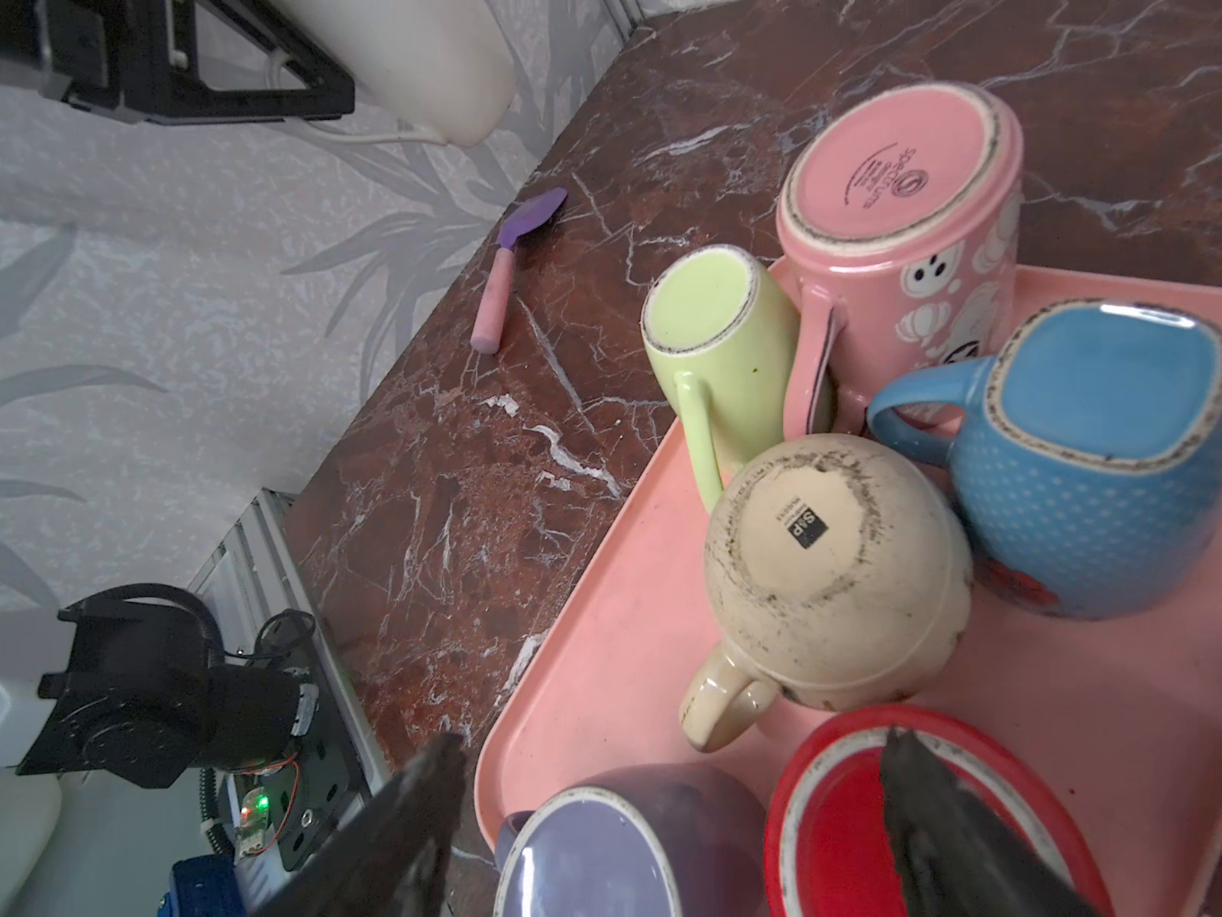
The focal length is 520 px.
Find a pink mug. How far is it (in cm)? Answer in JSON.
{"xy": [901, 192], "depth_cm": 18.7}
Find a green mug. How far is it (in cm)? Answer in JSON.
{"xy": [718, 319], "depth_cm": 22.1}
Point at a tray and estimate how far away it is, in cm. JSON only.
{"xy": [1130, 704], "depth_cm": 18.7}
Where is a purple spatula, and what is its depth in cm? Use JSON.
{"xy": [529, 215], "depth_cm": 52.3}
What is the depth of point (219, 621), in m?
0.532
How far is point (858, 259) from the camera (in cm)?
18.2
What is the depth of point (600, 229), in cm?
49.0
